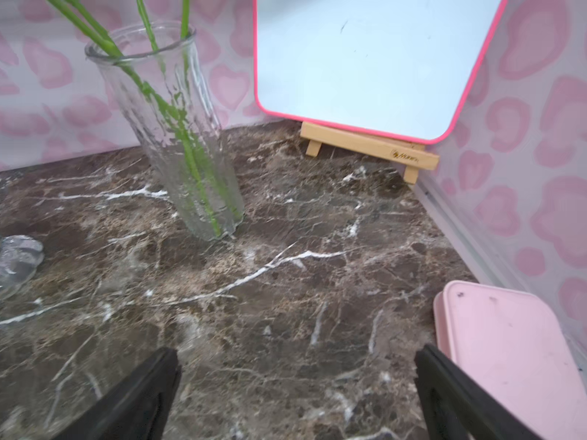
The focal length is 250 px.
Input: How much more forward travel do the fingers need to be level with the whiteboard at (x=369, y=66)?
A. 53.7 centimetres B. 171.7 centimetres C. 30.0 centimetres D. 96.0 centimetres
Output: C
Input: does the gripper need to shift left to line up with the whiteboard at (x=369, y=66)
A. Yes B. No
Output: B
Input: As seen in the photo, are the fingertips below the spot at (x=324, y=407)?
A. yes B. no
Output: B
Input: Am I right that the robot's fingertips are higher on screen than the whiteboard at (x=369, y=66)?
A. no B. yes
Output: A
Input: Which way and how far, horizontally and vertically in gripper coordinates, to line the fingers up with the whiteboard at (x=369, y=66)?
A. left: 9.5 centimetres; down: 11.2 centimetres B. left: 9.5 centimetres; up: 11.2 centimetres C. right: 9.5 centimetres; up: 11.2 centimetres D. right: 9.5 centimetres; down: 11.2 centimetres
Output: C
